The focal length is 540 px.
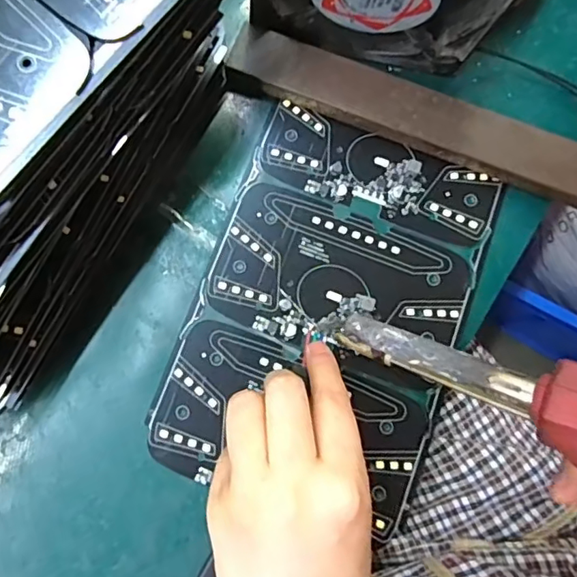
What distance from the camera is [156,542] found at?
0.893 feet

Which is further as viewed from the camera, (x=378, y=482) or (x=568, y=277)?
(x=568, y=277)

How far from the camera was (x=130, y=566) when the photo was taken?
0.891 feet

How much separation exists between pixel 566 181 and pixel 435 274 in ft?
0.269

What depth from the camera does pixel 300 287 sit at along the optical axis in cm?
28.8

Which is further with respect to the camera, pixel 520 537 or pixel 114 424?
pixel 520 537

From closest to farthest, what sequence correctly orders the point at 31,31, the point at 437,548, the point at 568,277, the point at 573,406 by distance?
the point at 31,31 → the point at 573,406 → the point at 437,548 → the point at 568,277

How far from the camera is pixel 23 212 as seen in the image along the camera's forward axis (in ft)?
0.633

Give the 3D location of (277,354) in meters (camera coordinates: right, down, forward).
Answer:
(-0.006, 0.033, 0.283)

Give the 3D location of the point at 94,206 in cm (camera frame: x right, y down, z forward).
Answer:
(-9.2, -3.9, 24.5)

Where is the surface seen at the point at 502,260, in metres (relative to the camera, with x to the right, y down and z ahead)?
(0.114, -0.017, 0.302)

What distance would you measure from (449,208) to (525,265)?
0.645 metres

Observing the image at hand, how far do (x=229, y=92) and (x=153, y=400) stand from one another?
174mm

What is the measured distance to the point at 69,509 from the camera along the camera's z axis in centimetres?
27.4

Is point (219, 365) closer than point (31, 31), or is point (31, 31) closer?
point (31, 31)

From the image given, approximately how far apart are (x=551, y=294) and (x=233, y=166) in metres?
0.741

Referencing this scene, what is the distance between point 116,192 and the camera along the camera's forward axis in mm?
252

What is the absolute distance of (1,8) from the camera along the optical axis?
168 millimetres

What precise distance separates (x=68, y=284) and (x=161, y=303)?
0.169 feet

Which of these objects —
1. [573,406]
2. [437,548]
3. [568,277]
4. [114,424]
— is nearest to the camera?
[573,406]

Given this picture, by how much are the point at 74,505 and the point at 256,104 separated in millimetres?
232

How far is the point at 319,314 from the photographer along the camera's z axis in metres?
0.287

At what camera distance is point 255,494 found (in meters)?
0.216
